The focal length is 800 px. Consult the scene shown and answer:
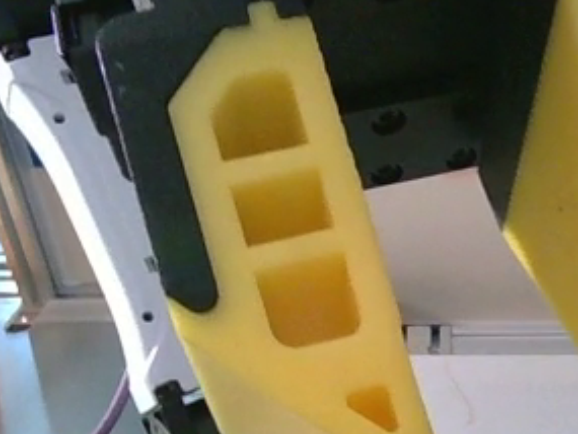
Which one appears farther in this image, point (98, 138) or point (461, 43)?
point (98, 138)

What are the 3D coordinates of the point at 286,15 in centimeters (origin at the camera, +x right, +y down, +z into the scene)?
(0.0, -2.5, 10.5)

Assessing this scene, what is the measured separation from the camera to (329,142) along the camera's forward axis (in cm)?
9.9

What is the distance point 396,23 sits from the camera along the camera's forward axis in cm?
13.5

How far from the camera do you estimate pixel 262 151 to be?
108mm

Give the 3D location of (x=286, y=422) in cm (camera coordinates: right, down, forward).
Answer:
(0.0, 2.4, 9.3)

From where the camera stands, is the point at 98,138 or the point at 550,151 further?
the point at 98,138

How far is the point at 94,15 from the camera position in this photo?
0.137 meters

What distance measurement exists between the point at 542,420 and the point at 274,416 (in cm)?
51.9

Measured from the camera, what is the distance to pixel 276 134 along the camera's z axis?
0.350 ft

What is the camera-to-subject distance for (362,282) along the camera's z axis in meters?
0.094

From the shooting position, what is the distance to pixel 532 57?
0.122 meters

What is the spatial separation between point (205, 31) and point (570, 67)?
4.9 centimetres

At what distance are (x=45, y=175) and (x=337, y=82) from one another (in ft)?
2.046

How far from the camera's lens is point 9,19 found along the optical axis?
1.407ft

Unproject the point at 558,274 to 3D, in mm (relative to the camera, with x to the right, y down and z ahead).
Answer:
(44, 9, 125)

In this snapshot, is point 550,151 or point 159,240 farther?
point 550,151

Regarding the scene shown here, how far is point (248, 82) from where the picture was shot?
0.334 ft

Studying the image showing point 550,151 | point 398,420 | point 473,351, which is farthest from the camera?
point 473,351

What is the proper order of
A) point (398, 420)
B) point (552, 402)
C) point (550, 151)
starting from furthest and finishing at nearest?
point (552, 402) > point (550, 151) > point (398, 420)

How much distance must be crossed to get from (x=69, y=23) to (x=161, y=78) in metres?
0.043
